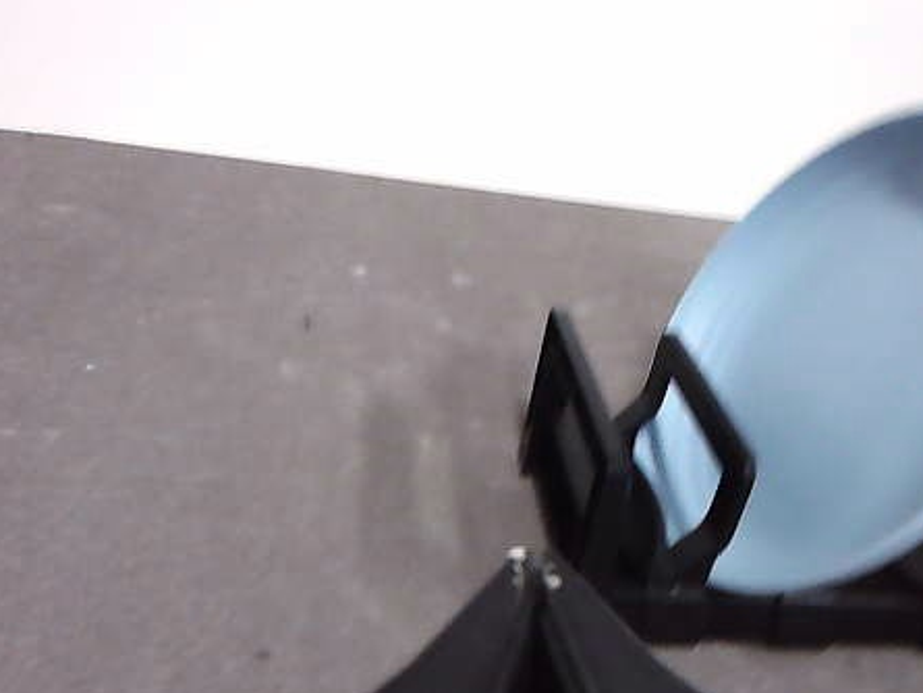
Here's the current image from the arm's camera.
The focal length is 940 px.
How far laterally do the gripper fingers have to travel to be aligned with the blue plate located at [878, 351], in inches? Reply in plain English. To be in line with the blue plate located at [878, 351], the fingertips should slide 5.2 in to the right.
if the hand moves 4.4 in straight ahead, does it still fall short of the blue plate located at [878, 351]
Return a boolean. true
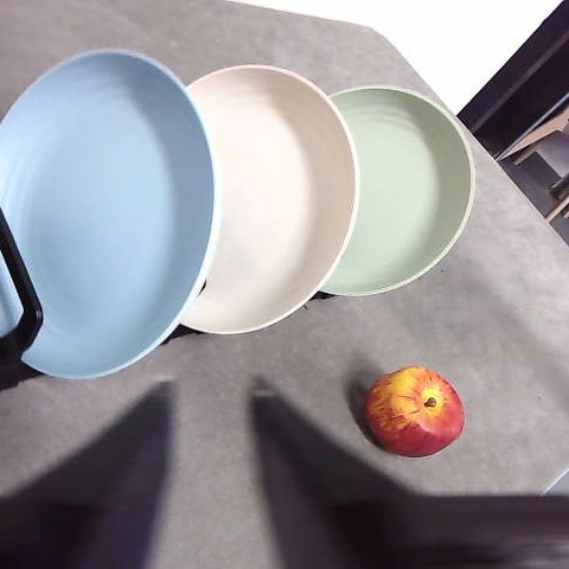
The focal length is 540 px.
How far laterally do the gripper fingers have to travel to be aligned with the green plate located at [406, 186], in inches? Reply in plain English. To be in line with the green plate located at [406, 186], the fingertips should slide 7.1 in to the right.
if the hand moves 6.4 in straight ahead, does it still fall short of the apple located at [416, 411]
Return a boolean. true
